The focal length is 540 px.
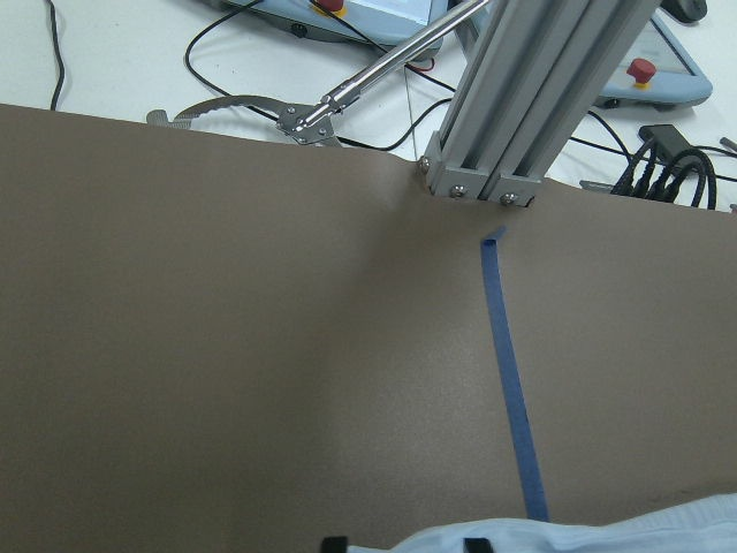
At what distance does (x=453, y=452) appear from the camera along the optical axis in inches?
9.21

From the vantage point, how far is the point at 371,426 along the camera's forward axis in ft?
0.763

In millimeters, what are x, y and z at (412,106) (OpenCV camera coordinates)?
(45, -177, 549)

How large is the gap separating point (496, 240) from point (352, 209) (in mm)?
86

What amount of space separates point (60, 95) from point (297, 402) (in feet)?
1.240

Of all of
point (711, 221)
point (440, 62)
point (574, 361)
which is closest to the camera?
point (574, 361)

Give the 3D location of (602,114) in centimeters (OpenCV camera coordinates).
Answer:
(27.2, -19.2, 62.4)

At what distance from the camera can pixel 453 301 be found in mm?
282

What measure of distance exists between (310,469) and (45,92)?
41.1 cm

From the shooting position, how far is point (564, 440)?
250 millimetres

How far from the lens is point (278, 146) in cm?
31.9

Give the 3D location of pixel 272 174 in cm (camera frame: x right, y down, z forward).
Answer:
(-5.5, -6.0, 30.5)

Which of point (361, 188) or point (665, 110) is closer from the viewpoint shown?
point (361, 188)

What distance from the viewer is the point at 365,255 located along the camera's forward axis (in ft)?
0.941

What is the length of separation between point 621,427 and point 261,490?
173 millimetres

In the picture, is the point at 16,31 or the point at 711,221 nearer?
the point at 711,221

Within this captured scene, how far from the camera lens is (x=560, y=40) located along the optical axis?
0.240m

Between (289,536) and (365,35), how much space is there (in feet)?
1.646

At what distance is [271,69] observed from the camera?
530mm

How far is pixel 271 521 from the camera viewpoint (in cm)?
20.2

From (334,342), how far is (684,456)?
179mm

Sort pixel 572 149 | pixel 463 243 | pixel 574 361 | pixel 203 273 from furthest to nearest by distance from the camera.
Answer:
pixel 572 149
pixel 463 243
pixel 574 361
pixel 203 273

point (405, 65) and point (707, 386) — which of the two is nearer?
point (707, 386)
